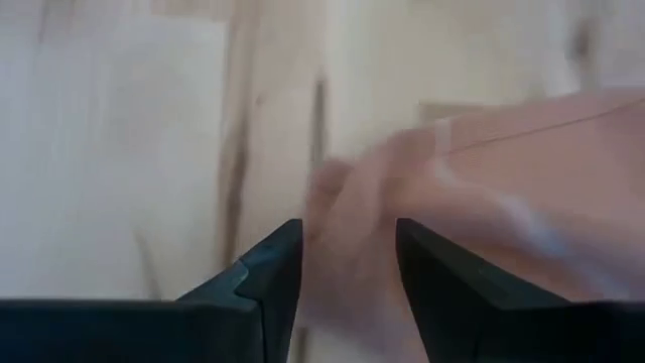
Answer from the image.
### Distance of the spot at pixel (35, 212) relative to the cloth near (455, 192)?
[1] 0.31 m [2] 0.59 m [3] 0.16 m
[3] 0.16 m

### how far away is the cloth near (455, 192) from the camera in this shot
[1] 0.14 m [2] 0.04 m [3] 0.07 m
[1] 0.14 m

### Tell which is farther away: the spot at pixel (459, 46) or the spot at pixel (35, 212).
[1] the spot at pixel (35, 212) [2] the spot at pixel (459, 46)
[2] the spot at pixel (459, 46)

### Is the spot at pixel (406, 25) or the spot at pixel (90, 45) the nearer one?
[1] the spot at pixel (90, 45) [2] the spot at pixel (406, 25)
[1] the spot at pixel (90, 45)

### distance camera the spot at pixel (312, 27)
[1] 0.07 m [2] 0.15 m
[2] 0.15 m

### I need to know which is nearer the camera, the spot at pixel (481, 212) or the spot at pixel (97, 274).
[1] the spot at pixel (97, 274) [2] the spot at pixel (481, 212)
[1] the spot at pixel (97, 274)

